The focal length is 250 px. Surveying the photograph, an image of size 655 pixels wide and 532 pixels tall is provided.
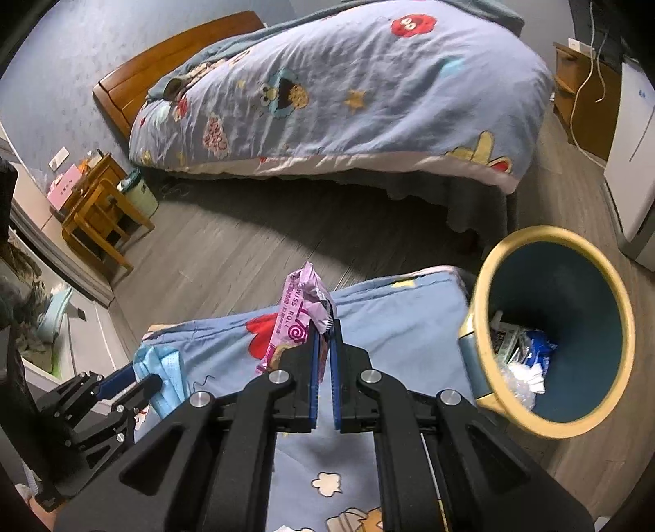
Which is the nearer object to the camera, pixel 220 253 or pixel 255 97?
pixel 255 97

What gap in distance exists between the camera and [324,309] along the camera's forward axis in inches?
5.14

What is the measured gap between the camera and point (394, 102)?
29.9cm

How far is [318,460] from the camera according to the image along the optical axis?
20.7 cm

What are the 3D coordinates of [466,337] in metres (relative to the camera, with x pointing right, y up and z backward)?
(0.141, -0.069, -0.215)

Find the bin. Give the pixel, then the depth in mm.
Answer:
(483, 319), 209 mm

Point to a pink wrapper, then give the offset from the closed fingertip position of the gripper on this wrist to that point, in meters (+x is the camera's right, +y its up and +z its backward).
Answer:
(297,319), offset (-0.016, 0.008, -0.007)

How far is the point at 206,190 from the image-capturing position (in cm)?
112.1

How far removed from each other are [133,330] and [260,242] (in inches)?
24.82

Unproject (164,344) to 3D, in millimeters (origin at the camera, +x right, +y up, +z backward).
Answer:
(-261, -125, -337)

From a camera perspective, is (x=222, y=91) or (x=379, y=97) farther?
(x=222, y=91)

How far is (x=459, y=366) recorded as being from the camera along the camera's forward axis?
21.4 centimetres

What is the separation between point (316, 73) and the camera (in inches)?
14.78

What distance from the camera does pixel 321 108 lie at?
1.339 feet

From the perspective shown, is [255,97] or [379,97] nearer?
[379,97]

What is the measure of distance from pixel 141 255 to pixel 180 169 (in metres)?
0.477

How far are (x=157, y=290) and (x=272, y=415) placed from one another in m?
0.986

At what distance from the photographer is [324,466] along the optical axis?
0.661 feet

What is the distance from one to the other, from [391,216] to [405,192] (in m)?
0.203
